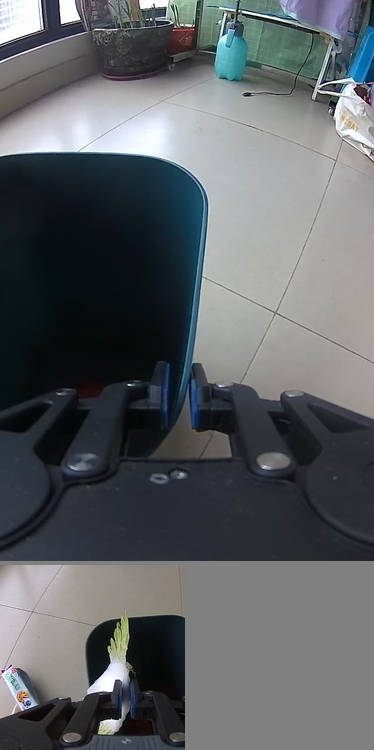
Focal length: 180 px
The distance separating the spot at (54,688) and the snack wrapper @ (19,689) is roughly 0.11 m.
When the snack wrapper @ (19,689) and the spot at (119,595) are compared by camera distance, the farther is the spot at (119,595).
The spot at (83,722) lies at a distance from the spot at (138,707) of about 0.04 m.
